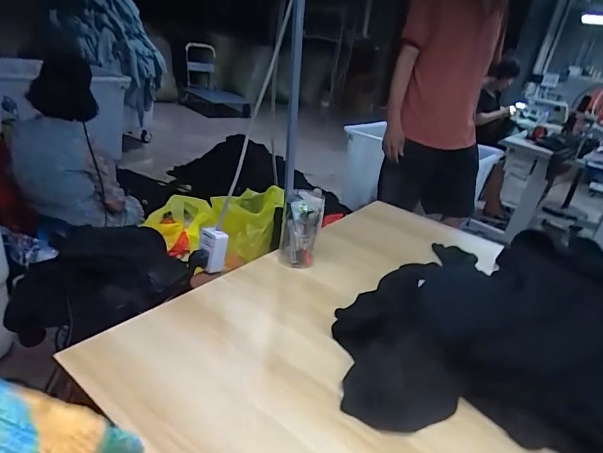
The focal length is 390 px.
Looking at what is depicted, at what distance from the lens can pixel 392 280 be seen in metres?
0.707

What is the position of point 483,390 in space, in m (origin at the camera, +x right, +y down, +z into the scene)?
(0.252, 0.227, 0.545)

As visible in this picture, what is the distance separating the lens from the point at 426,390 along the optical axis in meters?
0.557

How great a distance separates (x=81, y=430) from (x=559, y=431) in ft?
1.796

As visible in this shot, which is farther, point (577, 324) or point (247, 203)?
point (247, 203)

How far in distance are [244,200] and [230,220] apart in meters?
0.088

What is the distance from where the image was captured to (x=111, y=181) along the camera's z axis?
1551mm

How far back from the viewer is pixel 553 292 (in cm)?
58.1

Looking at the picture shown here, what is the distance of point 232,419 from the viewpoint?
0.493 metres

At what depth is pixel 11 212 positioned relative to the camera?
1.797 metres

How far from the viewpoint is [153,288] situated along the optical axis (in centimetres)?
79.4

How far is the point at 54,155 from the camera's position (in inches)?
53.41

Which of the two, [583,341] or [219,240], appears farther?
[219,240]

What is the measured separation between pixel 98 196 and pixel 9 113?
74.9 cm

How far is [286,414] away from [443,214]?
1542 millimetres

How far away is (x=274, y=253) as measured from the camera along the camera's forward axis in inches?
34.46

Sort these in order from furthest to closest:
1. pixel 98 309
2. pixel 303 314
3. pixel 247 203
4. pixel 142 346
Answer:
pixel 247 203
pixel 98 309
pixel 303 314
pixel 142 346

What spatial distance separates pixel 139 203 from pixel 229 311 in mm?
1286

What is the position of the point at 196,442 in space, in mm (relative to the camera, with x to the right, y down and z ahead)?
(-125, 255, 464)

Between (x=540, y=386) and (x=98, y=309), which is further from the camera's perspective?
(x=98, y=309)

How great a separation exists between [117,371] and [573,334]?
63.4cm

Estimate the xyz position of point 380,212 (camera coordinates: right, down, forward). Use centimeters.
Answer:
(22.6, -3.9, 111.8)

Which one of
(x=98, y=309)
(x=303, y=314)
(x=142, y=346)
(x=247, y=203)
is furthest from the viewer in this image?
(x=247, y=203)
